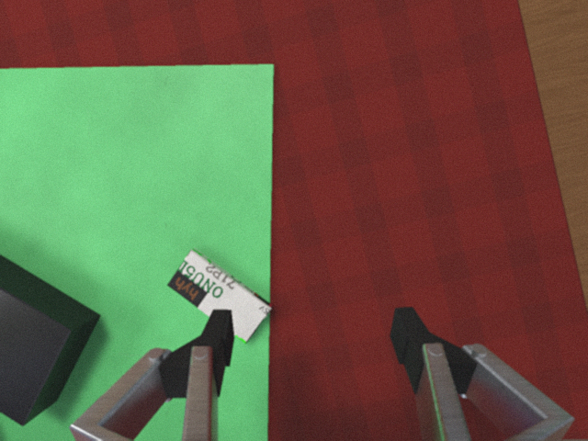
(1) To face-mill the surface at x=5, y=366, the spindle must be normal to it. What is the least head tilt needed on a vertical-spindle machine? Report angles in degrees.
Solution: 0
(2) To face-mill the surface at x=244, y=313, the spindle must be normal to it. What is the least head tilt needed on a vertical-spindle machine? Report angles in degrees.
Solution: 0
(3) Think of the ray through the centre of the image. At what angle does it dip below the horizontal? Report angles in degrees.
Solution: 83
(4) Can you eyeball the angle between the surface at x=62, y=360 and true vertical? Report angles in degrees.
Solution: 0
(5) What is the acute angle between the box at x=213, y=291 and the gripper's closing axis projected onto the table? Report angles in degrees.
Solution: 36
